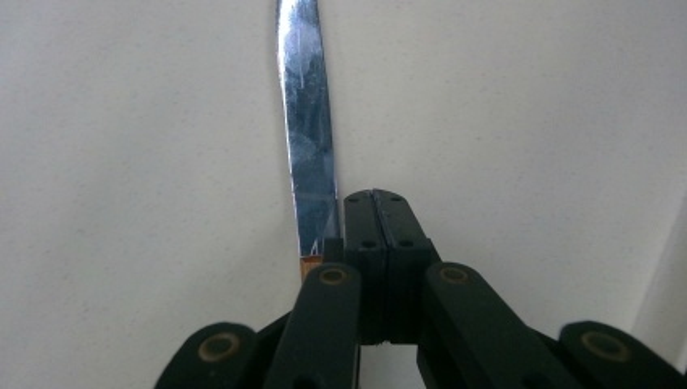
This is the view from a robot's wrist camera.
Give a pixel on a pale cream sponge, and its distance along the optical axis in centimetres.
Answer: pale cream sponge not found
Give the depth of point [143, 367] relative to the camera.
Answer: around 12.1 cm
